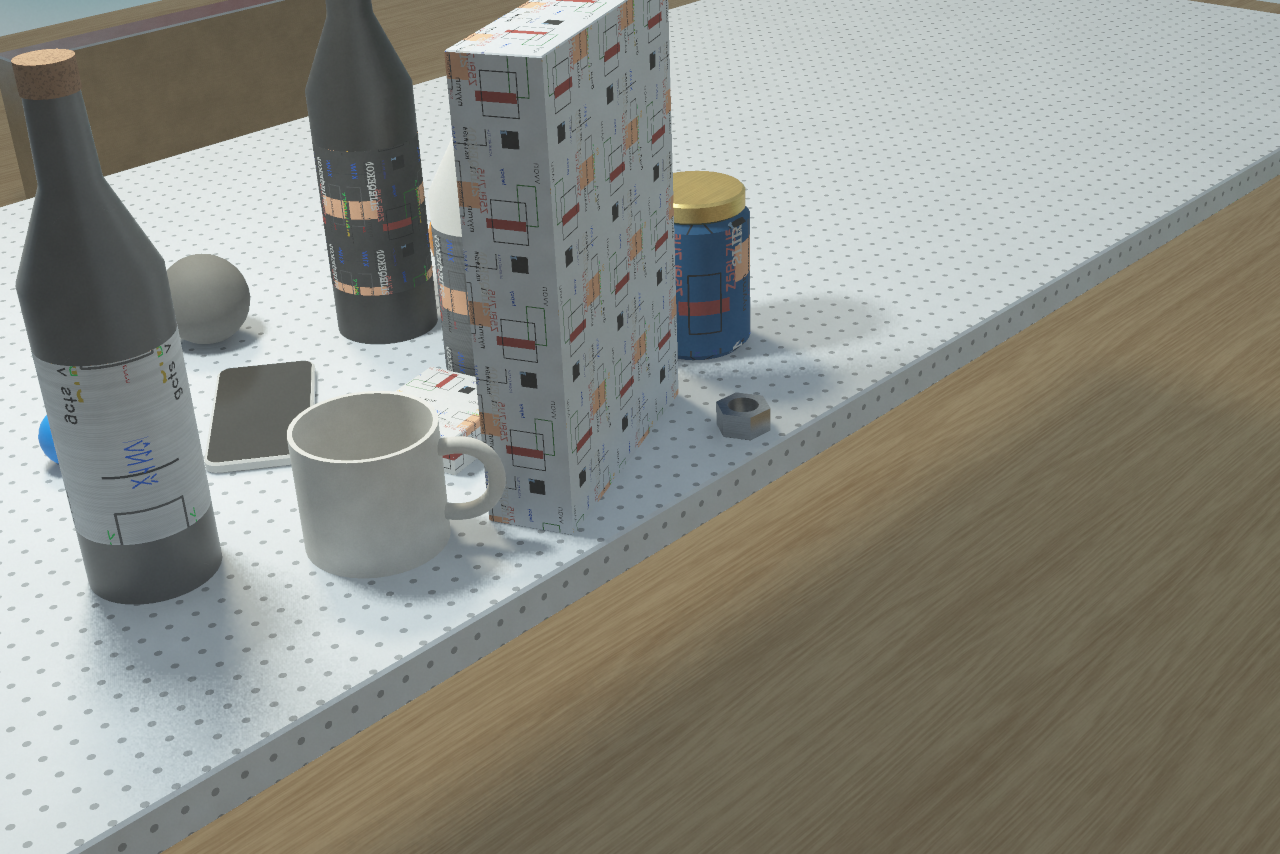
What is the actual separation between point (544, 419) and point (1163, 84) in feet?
3.451

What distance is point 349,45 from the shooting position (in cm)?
107.5

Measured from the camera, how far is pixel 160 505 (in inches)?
33.69

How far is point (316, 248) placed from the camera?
4.400 feet

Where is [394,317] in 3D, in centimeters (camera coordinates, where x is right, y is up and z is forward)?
(-18.2, 8.1, 115.9)

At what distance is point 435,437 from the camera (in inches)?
35.02

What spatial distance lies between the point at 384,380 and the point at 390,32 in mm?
4272

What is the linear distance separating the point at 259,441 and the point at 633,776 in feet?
3.359

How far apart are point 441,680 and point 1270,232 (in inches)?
117.27

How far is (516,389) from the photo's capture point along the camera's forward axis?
2.920 ft

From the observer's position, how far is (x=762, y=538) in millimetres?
2387

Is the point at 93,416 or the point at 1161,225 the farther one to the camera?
the point at 1161,225

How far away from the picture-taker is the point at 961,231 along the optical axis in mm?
1323

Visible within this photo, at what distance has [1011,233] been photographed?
1315 mm

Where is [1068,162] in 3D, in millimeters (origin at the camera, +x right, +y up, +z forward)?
(402, 248, 1464)

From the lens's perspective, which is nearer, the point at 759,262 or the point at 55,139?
the point at 55,139

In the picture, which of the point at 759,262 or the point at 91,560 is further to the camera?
the point at 759,262

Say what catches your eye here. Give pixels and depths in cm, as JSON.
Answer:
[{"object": "ball", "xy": [208, 298], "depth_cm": 113.8}, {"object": "bottle", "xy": [109, 360], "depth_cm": 80.8}]
